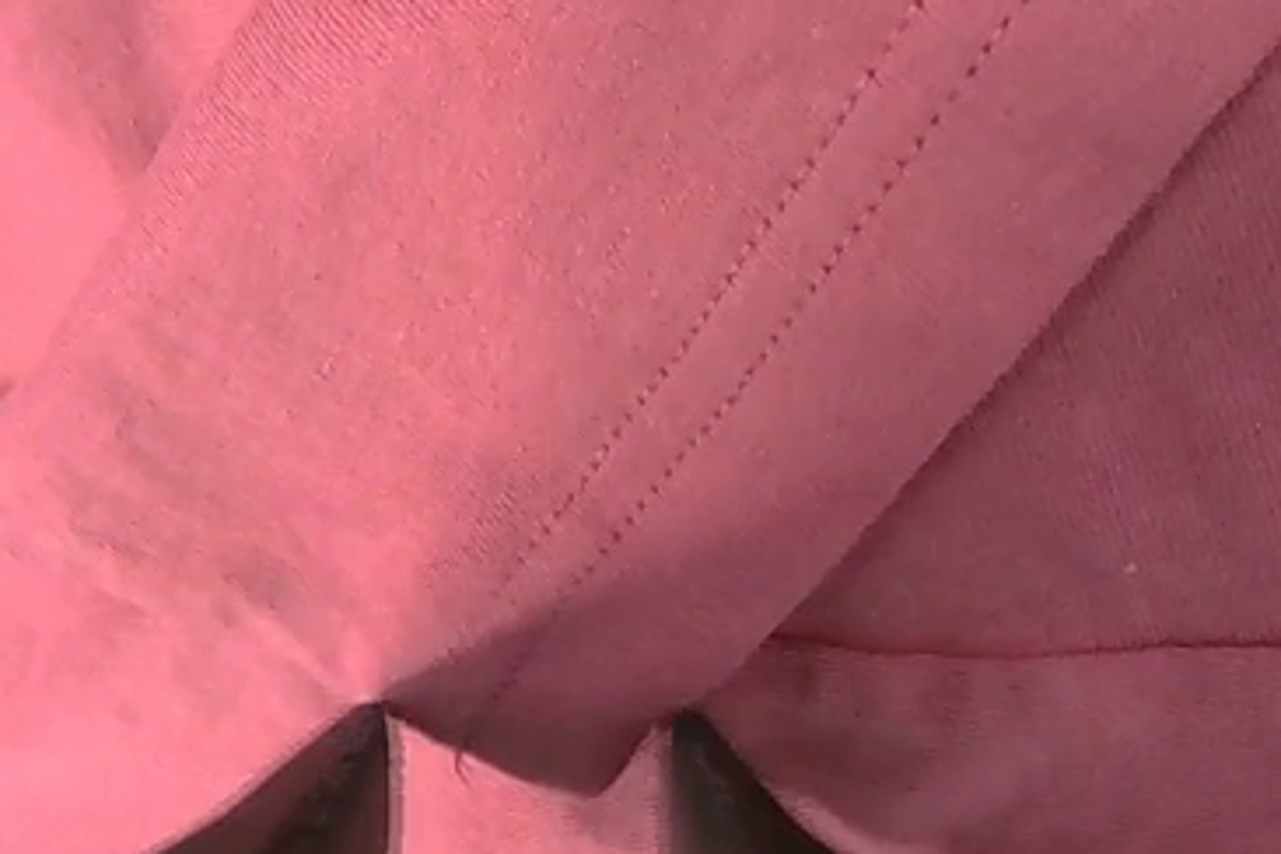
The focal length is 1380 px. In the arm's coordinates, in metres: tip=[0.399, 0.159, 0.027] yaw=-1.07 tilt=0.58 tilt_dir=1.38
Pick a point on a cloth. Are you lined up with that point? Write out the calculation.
Cloth: pixel (953, 264)
Going straight down, the gripper lands at: (554, 708)
Error right in the picture: about 0.036 m
Error up in the picture: about 0.054 m
Picture right, in the arm's axes = (cos(yaw), sin(yaw)) = (cos(-1.07), sin(-1.07)) = (0.480, -0.877)
Picture up, in the arm's axes = (-sin(yaw), cos(yaw)) = (0.877, 0.480)
Move = error right * picture right + error up * picture up = 0.036 * (0.480, -0.877) + 0.054 * (0.877, 0.480) = (0.065, -0.006) m
New position = tip + move = (0.399, 0.159) + (0.065, -0.006) = (0.464, 0.153) m
Length of the move = sqrt(0.065^2 + (-0.006)^2) = 0.065 m
Lined up (within 0.02 m)? 0.065 >= 0.02, so no
